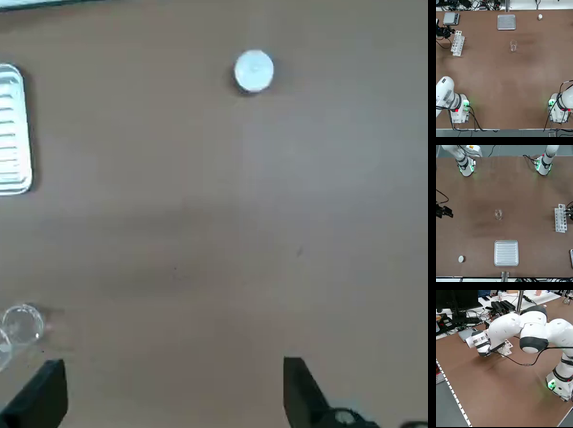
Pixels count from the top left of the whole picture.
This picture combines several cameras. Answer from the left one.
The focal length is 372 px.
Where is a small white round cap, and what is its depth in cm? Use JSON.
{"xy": [254, 72], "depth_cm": 49.2}
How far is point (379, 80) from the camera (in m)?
0.503
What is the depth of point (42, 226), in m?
0.598
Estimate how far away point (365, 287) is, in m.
0.541
